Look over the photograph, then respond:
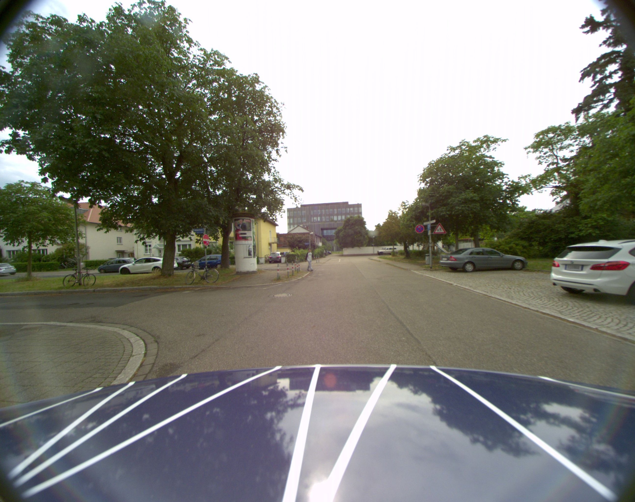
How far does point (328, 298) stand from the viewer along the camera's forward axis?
763 centimetres

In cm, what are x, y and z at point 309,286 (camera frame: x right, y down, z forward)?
(-42, 153, 1018)

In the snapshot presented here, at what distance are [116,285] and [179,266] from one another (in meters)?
14.3

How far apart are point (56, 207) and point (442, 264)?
91.7ft

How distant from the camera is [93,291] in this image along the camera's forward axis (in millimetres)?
10963

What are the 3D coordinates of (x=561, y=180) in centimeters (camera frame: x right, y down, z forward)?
(1883, -562, 1727)

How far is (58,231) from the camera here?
15402 mm

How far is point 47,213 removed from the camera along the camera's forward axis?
48.9ft

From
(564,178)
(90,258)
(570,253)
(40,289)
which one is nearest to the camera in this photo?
(570,253)

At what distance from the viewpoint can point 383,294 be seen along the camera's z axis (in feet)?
26.1

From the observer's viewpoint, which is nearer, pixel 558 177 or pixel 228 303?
pixel 228 303

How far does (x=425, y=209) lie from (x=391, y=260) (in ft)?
39.7

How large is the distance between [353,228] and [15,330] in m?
51.8

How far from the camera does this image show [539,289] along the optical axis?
319 inches

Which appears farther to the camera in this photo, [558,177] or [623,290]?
[558,177]

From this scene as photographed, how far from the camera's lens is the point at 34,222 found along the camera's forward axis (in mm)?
14501

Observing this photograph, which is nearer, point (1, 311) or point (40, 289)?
point (1, 311)

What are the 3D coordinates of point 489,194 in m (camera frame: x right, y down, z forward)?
(10.27, -3.53, 13.44)

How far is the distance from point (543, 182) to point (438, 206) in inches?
459

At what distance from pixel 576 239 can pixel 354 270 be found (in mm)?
18297

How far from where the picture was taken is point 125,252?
129ft

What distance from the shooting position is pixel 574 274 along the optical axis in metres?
6.17

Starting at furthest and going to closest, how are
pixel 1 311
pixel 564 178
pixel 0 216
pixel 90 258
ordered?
pixel 90 258, pixel 564 178, pixel 0 216, pixel 1 311
